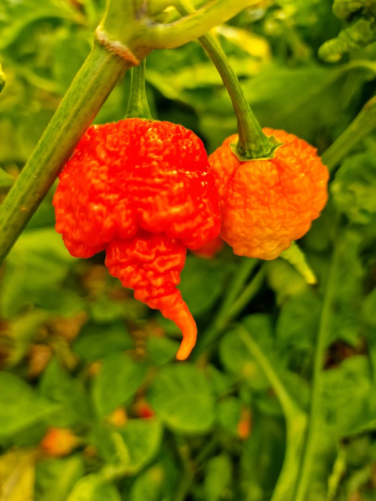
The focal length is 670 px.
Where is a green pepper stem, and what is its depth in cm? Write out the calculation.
Pixel: (138, 94)
Opposite edges: (138, 118), (144, 58)
Span in pixels = sqrt((144 - 138)^2 + (118 - 58)^2) = 60 px
True span ≈ 1.6 cm
Distance from the camera = focal length * true span / span in pixels = 670 * 1.6 / 60 = 17.9 cm
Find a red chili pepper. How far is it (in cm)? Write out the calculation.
Pixel: (141, 208)
Opposite edges: (115, 124), (185, 356)
Span in pixels = sqrt((185 - 115)^2 + (356 - 124)^2) = 242 px
True span ≈ 6.1 cm
Distance from the camera = focal length * true span / span in pixels = 670 * 6.1 / 242 = 16.9 cm
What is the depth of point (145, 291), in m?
0.169
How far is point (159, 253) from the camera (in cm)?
17.0
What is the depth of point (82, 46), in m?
0.261
